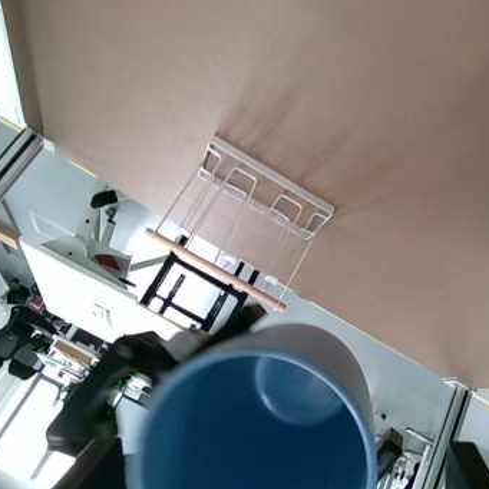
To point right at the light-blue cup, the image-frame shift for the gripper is down.
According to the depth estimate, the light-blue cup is 23.4 centimeters from the camera.
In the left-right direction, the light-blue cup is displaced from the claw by 2.0 centimeters to the left.
